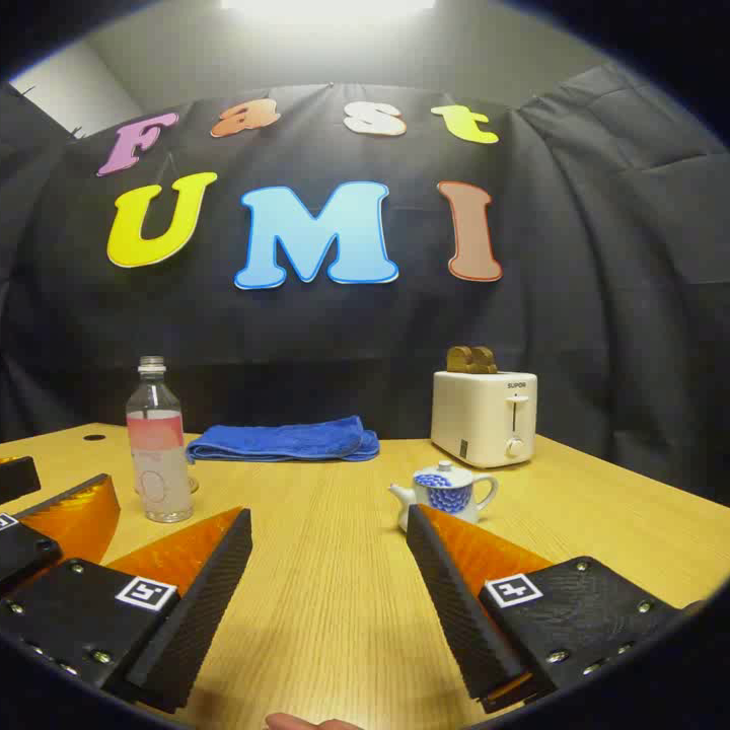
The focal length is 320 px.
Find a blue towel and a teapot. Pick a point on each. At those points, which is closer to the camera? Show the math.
Blue towel: pixel (283, 440), depth ≈ 58.0 cm
Teapot: pixel (442, 494), depth ≈ 25.5 cm
Comparison: 25.5 < 58.0
Closer: teapot
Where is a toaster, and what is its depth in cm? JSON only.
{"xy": [484, 416], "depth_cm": 44.6}
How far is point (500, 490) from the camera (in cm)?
36.4
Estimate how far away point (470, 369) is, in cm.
52.4
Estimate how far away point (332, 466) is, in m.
0.519
